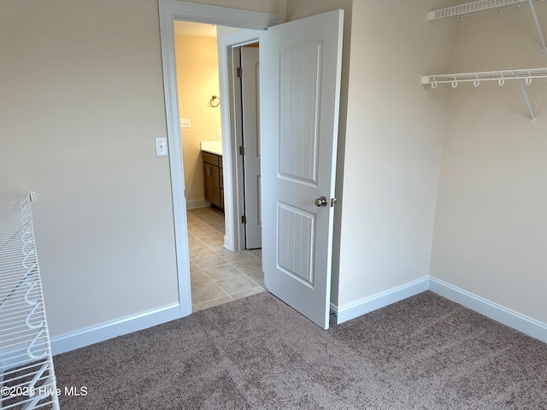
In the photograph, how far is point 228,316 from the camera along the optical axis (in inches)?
110

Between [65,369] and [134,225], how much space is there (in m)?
0.91

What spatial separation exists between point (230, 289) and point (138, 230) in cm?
105

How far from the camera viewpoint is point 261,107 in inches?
114

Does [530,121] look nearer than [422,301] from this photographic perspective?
Yes

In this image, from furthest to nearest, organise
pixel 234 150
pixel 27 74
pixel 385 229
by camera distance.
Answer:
pixel 234 150 → pixel 385 229 → pixel 27 74

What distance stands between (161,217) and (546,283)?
251 cm

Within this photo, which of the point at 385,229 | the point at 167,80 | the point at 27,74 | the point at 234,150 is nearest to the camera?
the point at 27,74

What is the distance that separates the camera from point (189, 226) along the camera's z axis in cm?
491

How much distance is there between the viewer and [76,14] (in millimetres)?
2062

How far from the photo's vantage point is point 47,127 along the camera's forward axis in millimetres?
2096

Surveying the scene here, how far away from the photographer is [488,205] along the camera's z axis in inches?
106

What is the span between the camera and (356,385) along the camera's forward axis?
2.10 meters

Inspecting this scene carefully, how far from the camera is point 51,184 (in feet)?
7.09

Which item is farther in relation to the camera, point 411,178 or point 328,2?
point 411,178

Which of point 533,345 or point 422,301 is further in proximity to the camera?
point 422,301

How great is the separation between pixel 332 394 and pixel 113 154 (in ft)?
6.06

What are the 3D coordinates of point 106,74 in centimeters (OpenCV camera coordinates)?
(-96, -75, 220)

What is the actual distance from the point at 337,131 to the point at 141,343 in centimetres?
182

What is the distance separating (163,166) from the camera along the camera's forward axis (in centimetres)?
248

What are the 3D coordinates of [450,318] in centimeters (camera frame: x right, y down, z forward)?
(128, 82, 278)

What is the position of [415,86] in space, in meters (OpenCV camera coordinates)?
(0.98, -0.82, 2.65)

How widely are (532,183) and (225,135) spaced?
8.45 feet
